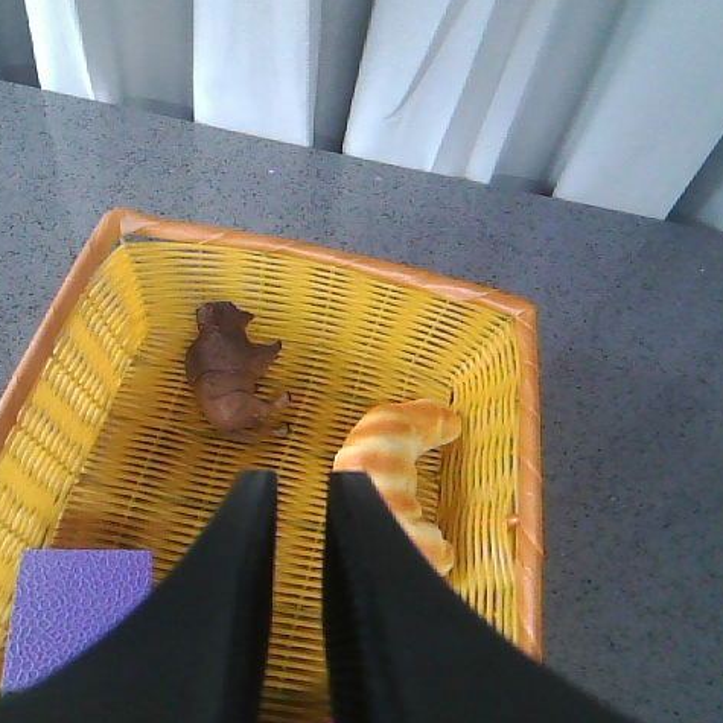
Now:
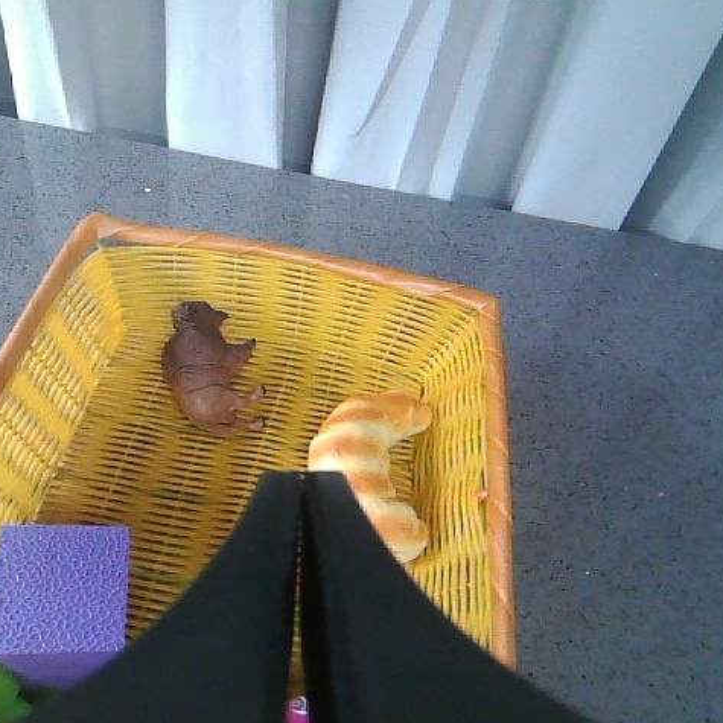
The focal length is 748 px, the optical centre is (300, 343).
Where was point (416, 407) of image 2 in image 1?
[445, 417]
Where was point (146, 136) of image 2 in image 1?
[172, 107]
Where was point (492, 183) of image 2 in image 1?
[533, 166]
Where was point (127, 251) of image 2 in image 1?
[151, 247]
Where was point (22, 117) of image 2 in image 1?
[44, 87]
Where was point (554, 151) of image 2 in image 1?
[603, 137]
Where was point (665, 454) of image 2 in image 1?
[702, 467]
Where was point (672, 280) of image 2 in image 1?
[719, 276]
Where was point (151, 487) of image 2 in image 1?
[174, 495]
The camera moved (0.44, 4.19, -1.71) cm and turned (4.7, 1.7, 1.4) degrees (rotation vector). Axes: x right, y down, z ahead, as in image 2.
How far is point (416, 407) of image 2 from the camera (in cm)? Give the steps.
In image 1: (445, 417)
Lens distortion: small
With the camera's turn undone = (445, 417) rotated by (-4.7, -1.7, -1.4) degrees = (426, 476)
Shift in y = 476 - 407 = 69 px
Pixels from centre = 476 - 343 = 133 px
Depth = (focal length * move down - pixels from centre * move ahead) / shift = (748 * 4.19 - 133 * (-1.71)) / 69 = (3134.12 - (-227.43)) / 69 = 3361.55 / 69 = 48.7 cm
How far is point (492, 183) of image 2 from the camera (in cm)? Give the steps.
In image 1: (533, 166)
Lens distortion: small
With the camera's turn undone = (533, 166) rotated by (-4.7, -1.7, -1.4) degrees = (502, 226)
Shift in y = 226 - 183 = 43 px
Pixels from centre = 226 - 343 = -117 px
Depth = (focal length * move down - pixels from centre * move ahead) / shift = (748 * 4.19 - (-117) * (-1.71)) / 43 = (3134.12 - 200.07) / 43 = 2934.05 / 43 = 68.2 cm
